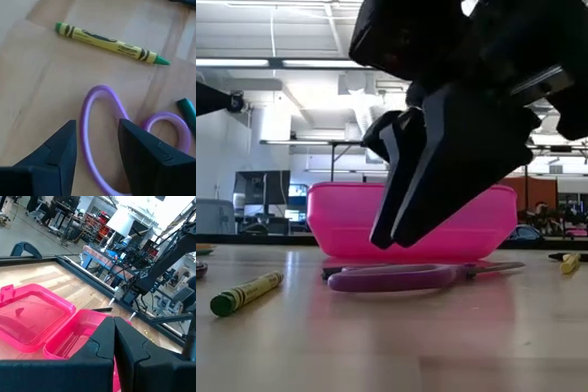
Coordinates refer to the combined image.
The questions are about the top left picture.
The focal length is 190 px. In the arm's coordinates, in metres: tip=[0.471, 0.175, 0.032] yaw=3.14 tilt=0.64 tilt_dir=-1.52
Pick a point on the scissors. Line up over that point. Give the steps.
Scissors: pixel (107, 135)
Going straight down, the gripper lands at: (94, 131)
Error right in the image ≈ 0.009 m
Error up in the image ≈ -0.003 m
Image right, in the arm's axes = (cos(yaw), sin(yaw)) = (cos(3.14), sin(3.14)) = (-1.000, 0.002)
Image up, in the arm's axes = (-sin(yaw), cos(yaw)) = (-0.002, -1.000)
Move = error right × image right + error up × image up = 0.009 × (-1.000, 0.002) + (-0.003) × (-0.002, -1.000) = (-0.009, 0.003) m
New position = tip + move = (0.471, 0.175) + (-0.009, 0.003) = (0.462, 0.178) m
Distance to move = √((-0.009)² + 0.003²) = 0.009 m
Lined up already (within 0.02 m)? 0.009 < 0.02, so yes
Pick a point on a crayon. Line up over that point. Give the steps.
Crayon: pixel (113, 44)
Going straight down, the gripper lands at: (94, 131)
Error right in the image ≈ 0.015 m
Error up in the image ≈ 0.064 m
Image right, in the arm's axes = (cos(yaw), sin(yaw)) = (cos(3.14), sin(3.14)) = (-1.000, 0.002)
Image up, in the arm's axes = (-sin(yaw), cos(yaw)) = (-0.002, -1.000)
Move = error right × image right + error up × image up = 0.015 × (-1.000, 0.002) + 0.064 × (-0.002, -1.000) = (-0.015, -0.064) m
New position = tip + move = (0.471, 0.175) + (-0.015, -0.064) = (0.456, 0.111) m
Distance to move = √((-0.015)² + (-0.064)²) = 0.066 m
Lined up already (within 0.02 m)? 0.066 ≥ 0.02, so no
